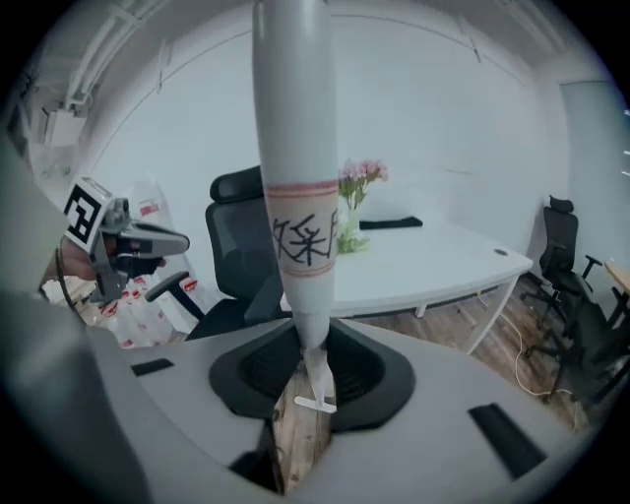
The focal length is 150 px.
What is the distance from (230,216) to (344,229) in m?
0.61

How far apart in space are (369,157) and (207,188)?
972mm

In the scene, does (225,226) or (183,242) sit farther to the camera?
(225,226)

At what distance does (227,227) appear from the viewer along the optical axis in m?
0.74

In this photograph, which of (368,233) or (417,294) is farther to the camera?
(368,233)

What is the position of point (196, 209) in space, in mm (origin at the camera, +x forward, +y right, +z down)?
(828, -810, -266)

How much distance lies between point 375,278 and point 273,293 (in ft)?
0.91

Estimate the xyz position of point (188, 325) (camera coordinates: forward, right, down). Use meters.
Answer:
(0.933, -1.069, 0.642)

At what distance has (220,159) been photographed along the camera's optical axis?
706 millimetres

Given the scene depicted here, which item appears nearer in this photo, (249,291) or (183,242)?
(183,242)

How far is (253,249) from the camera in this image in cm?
72.7

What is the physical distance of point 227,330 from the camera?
581mm

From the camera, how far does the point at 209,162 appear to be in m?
0.71

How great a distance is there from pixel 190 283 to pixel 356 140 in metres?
1.38

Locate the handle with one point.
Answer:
(296, 148)

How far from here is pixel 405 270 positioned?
1.208 ft

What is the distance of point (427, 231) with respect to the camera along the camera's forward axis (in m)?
0.62

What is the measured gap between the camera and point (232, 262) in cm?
74.7
